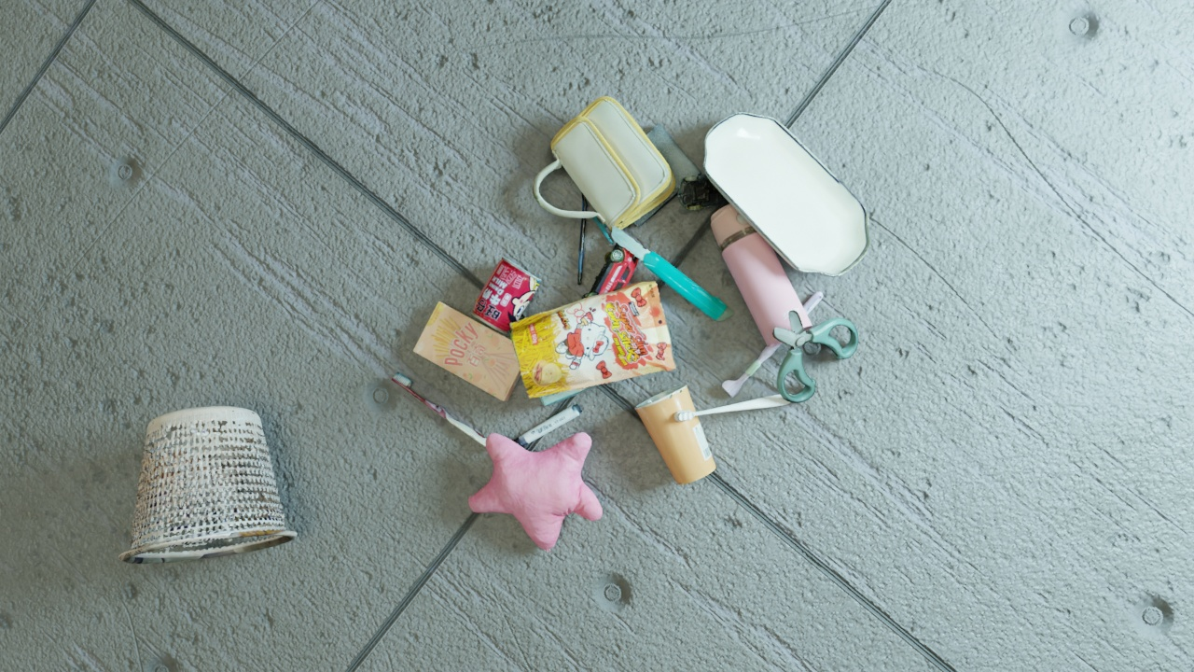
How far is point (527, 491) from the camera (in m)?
1.167
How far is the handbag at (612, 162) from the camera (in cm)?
119.4
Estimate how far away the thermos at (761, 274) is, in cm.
116.4
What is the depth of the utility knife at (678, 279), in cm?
118.8
